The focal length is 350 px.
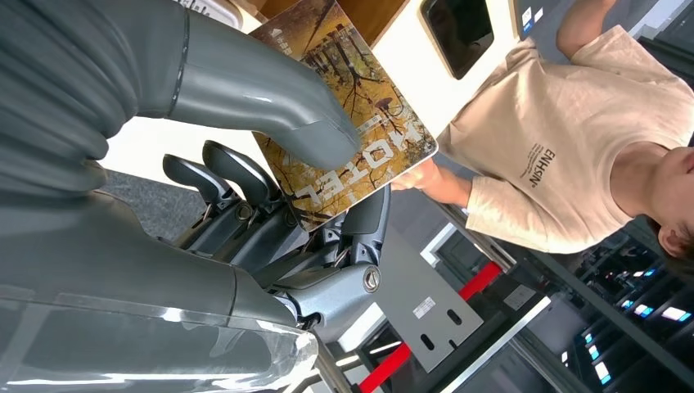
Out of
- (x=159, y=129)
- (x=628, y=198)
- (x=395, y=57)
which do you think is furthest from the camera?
(x=628, y=198)

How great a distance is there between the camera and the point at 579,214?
71.2 cm

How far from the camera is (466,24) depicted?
0.47 m

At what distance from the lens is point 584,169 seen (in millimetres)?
713

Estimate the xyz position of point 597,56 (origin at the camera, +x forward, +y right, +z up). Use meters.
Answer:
(0.785, 0.567, 0.325)

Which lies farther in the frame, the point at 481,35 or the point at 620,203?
the point at 620,203

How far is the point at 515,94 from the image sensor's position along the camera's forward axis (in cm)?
80.4

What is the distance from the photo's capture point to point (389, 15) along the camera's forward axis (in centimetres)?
20.7

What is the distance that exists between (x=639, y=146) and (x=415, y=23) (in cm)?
56.3

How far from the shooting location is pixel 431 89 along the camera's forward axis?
52.0 cm

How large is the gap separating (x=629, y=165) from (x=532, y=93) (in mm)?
248

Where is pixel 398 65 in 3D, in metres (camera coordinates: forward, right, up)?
(0.443, 0.067, 0.171)

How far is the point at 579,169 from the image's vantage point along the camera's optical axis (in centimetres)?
71.8

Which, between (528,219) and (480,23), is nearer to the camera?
(480,23)

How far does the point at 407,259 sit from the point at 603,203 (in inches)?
21.42

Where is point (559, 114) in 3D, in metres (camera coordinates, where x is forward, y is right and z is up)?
(0.754, 0.460, 0.188)

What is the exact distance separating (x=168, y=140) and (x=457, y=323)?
2.860 feet

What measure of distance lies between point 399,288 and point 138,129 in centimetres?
90.4

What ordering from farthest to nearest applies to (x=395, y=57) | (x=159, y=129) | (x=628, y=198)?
(x=628, y=198) → (x=395, y=57) → (x=159, y=129)

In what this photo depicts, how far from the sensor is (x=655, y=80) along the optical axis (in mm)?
735

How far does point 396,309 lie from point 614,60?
0.82 metres

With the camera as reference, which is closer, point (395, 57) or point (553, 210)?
point (395, 57)

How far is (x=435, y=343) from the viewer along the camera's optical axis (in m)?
0.96
